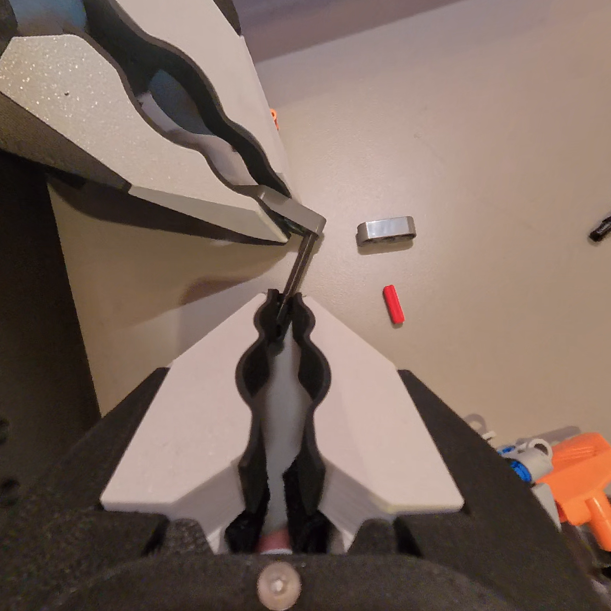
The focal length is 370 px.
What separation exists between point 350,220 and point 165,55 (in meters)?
0.090

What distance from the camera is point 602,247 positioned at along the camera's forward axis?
0.161 meters

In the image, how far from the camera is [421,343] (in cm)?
15.2

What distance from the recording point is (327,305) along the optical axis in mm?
157

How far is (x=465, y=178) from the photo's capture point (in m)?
0.172

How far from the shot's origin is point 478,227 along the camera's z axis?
165mm

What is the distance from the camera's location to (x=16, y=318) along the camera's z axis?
140 mm

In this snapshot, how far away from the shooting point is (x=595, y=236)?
159 mm

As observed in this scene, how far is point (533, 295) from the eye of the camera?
0.512 ft

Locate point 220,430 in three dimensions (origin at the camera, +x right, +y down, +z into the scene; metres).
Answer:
(-0.018, 0.026, 0.074)

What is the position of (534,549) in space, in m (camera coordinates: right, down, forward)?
(0.035, 0.038, 0.057)

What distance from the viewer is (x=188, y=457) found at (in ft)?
0.222

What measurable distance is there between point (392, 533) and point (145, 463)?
45mm

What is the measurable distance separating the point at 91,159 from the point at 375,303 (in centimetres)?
11.2

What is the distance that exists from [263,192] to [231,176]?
0.035 meters

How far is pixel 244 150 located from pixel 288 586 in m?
0.137

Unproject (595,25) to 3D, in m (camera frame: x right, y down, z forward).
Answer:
(0.134, -0.129, 0.191)
